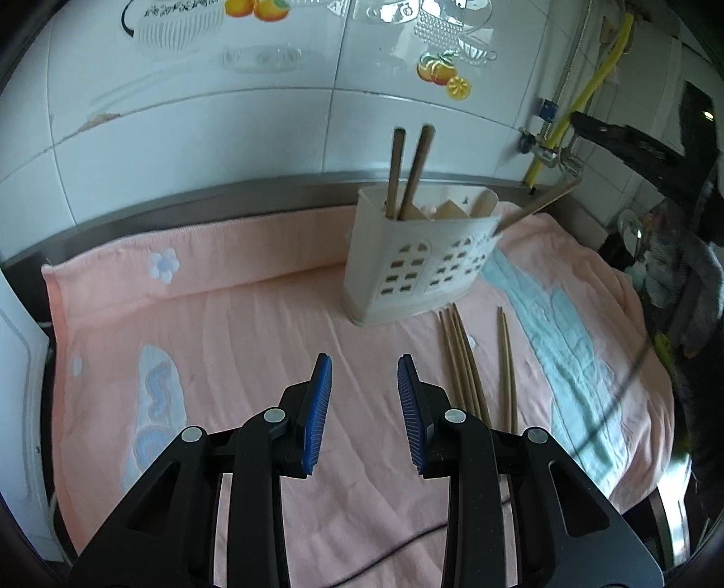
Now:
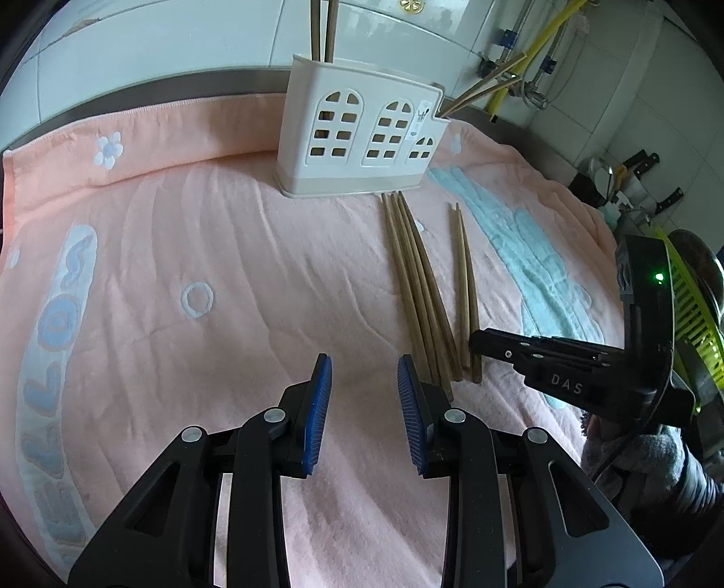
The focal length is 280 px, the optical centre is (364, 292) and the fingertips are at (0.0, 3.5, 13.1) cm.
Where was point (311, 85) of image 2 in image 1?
[386, 242]
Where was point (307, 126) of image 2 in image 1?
[379, 275]
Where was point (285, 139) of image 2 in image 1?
[354, 275]
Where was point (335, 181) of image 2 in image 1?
[400, 308]
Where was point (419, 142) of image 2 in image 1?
[474, 261]
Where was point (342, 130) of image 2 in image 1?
[410, 273]
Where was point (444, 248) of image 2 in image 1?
[492, 362]
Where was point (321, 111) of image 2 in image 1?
[393, 261]
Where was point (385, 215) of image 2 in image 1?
[443, 337]
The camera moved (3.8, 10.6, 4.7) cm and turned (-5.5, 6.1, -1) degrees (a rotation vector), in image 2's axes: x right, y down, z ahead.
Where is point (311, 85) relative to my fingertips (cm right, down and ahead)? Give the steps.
In image 1: (386, 242)
Lens distortion: too large to triangulate
Depth by eye ≈ 18.1 cm
Right of the camera ≈ -4.4 cm
Down from the camera ≈ -17.1 cm
From the fingertips = (right, down, depth) - fingertips = (-4.4, -17.1, 18.1) - (0.0, 3.5, 13.1) = (-4.4, -20.6, 5.0) cm
Would the fingertips close on that exact spot? no
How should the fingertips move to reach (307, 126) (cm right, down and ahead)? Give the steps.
In image 1: (379, 275)
Lens distortion: too large to triangulate
Depth by eye ≈ 21.3 cm
Right of the camera ≈ -5.1 cm
Down from the camera ≈ -14.7 cm
From the fingertips = (right, down, depth) - fingertips = (-5.1, -14.7, 21.3) - (0.0, 3.5, 13.1) = (-5.1, -18.2, 8.2) cm
Would the fingertips close on that exact spot? no
